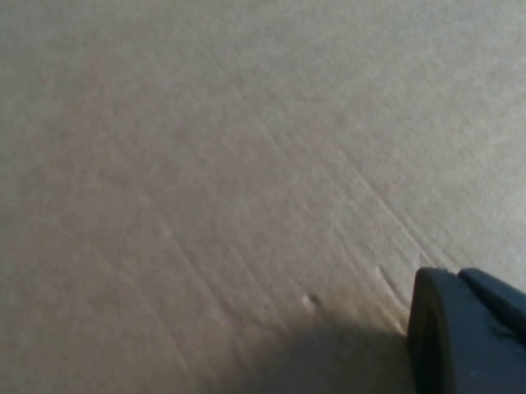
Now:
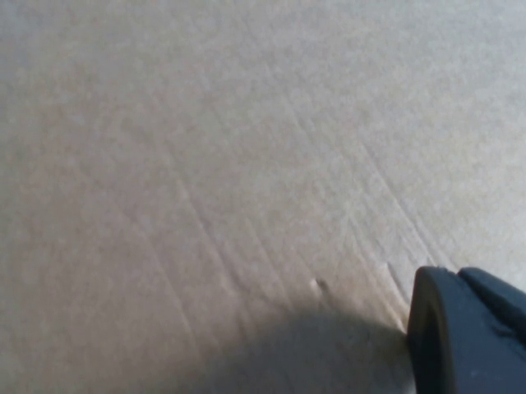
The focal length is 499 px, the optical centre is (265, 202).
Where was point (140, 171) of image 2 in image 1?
[121, 217]
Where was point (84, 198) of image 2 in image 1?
[69, 252]
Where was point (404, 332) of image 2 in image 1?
[404, 334]
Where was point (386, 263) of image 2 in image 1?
[378, 266]
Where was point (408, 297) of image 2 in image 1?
[405, 298]
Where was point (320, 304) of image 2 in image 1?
[315, 319]
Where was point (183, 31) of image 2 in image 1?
[149, 70]
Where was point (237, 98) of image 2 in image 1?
[209, 127]
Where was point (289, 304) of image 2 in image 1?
[283, 325]
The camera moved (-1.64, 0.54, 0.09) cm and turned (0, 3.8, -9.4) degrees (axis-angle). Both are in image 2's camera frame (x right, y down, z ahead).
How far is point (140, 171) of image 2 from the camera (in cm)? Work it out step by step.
Match in image 1: (121, 217)
Lens distortion: small
With the camera's turn undone = (121, 217) rotated by (0, -3.8, 9.4) degrees = (84, 190)
Disparity in x = 84 - 140 = -56 px
Pixels from centre = 84 - 265 = -181 px
Depth = (focal length * move right - pixels from centre * move ahead) / disparity = (499 * (-1.64) - (-181) * 0.09) / (-56) = (-818.36 - (-16.29)) / (-56) = -802.07 / (-56) = 14.3 cm
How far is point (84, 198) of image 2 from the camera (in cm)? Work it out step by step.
Match in image 1: (69, 252)
Lens distortion: small
With the camera's turn undone = (69, 252) rotated by (0, -3.8, 9.4) degrees = (24, 217)
Disparity in x = 24 - 84 = -60 px
Pixels from centre = 24 - 265 = -241 px
Depth = (focal length * move right - pixels from centre * move ahead) / disparity = (499 * (-1.64) - (-241) * 0.09) / (-60) = (-818.36 - (-21.69)) / (-60) = -796.67 / (-60) = 13.3 cm
